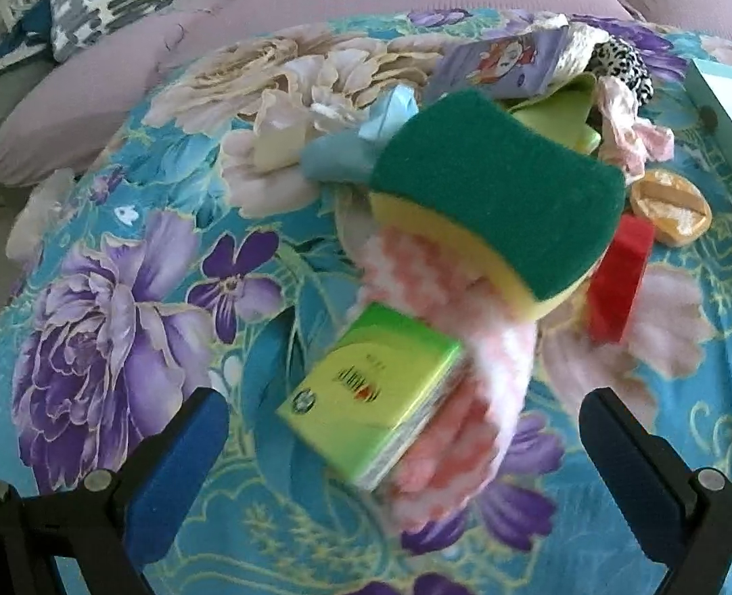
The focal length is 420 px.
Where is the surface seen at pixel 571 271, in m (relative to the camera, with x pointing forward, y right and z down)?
(0.135, 0.073, -0.009)

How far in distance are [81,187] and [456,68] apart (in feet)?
1.209

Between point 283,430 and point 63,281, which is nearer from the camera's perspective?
point 283,430

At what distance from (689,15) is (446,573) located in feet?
2.248

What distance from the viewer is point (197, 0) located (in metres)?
0.774

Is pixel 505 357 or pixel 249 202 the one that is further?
pixel 249 202

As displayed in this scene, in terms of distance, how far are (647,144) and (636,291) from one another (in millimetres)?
114

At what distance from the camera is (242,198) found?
10.57 inches

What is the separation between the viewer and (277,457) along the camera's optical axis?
0.175 metres

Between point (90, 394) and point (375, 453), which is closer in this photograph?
point (375, 453)

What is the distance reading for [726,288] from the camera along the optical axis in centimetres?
16.1

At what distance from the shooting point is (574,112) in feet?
0.638

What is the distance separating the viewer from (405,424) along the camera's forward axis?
14.4 cm

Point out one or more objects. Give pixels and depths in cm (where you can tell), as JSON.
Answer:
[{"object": "purple cartoon packet", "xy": [498, 64], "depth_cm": 22.7}, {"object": "green-and-yellow sponge", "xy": [498, 185], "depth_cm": 15.2}, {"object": "green tissue pack", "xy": [370, 388], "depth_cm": 15.0}, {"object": "pink-and-white cloth", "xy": [471, 383]}]

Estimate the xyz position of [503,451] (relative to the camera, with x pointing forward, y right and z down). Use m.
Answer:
(0.142, 0.050, 0.059)

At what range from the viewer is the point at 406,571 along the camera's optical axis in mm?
139

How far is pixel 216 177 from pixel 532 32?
0.246 meters

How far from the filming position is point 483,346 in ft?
0.495
